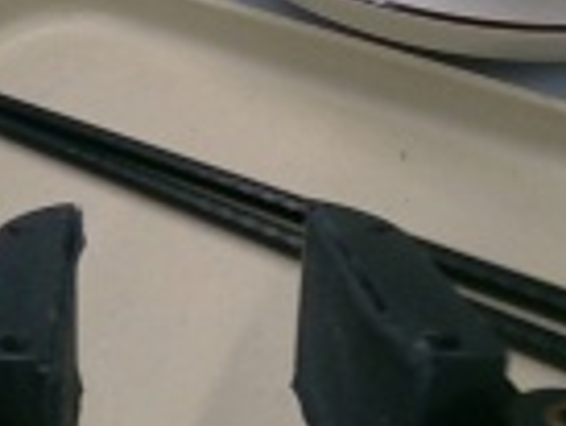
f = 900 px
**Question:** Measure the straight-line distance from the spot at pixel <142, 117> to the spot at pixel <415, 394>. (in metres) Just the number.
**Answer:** 0.134

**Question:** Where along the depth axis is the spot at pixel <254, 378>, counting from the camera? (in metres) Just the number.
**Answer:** 0.164

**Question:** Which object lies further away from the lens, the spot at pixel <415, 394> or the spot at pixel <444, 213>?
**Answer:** spot at pixel <444, 213>

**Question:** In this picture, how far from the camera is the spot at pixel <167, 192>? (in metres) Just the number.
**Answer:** 0.184

